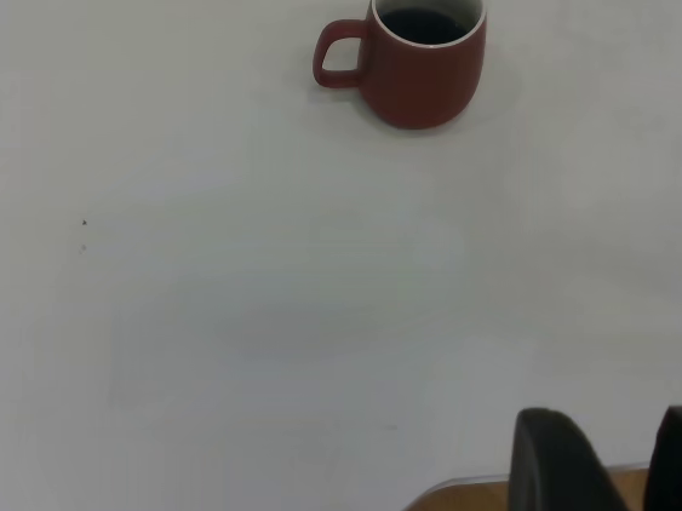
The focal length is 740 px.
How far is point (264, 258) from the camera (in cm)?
51.2
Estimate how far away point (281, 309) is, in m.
0.495
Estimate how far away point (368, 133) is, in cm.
55.7
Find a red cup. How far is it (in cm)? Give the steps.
Pixel: (414, 84)
Edges: (314, 60), (482, 60)
Size in pixels = 482 - 314 = 168 px
Physical size: about 12.1 cm
Depth = focal length * physical size / size in pixels = 740 * 12.1 / 168 = 53.3 cm
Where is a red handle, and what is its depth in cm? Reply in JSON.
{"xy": [350, 28], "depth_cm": 52.9}
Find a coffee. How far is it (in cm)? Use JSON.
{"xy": [420, 26], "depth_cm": 54.9}
